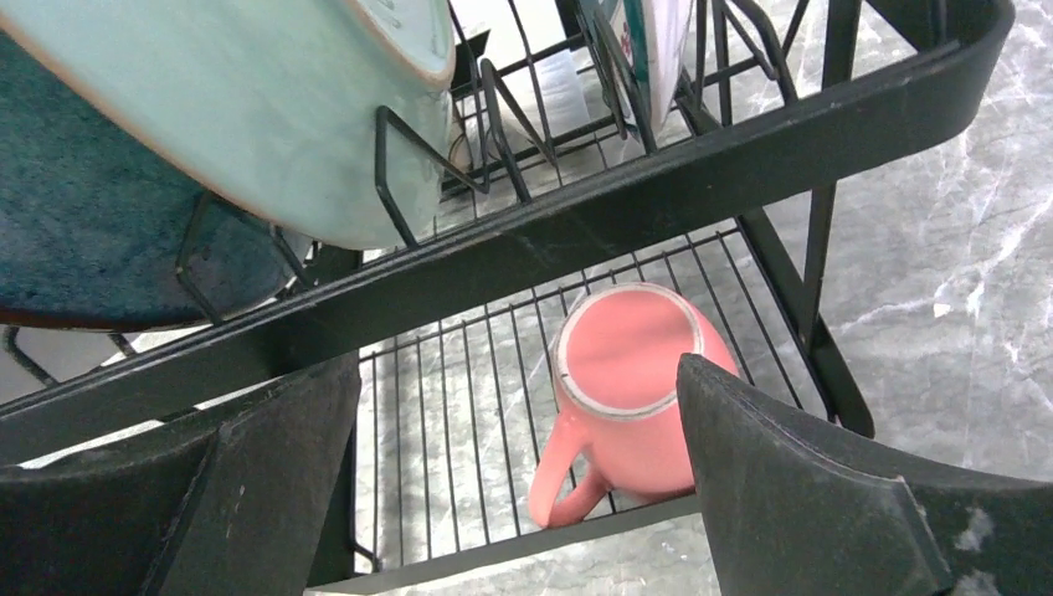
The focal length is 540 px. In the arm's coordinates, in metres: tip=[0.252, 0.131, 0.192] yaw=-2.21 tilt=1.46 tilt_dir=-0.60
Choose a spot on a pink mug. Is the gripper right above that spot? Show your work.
Pink mug: at (633, 325)
Spot straight below the gripper: (515, 363)
Gap right in the picture: about 0.024 m
Gap up in the picture: about 0.039 m
Picture right, in the arm's axes = (cos(yaw), sin(yaw)) = (cos(-2.21), sin(-2.21)) = (-0.597, -0.803)
Picture up, in the arm's axes = (-sin(yaw), cos(yaw)) = (0.803, -0.597)
Move = gap right * picture right + gap up * picture up = 0.024 * (-0.597, -0.803) + 0.039 * (0.803, -0.597) = (0.017, -0.043) m
Goal = tip + move = (0.252, 0.131) + (0.017, -0.043) = (0.269, 0.088) m
Distance to move = sqrt(0.017^2 + (-0.043)^2) = 0.046 m
Lined up (within 0.02 m)? 0.046 >= 0.02, so no
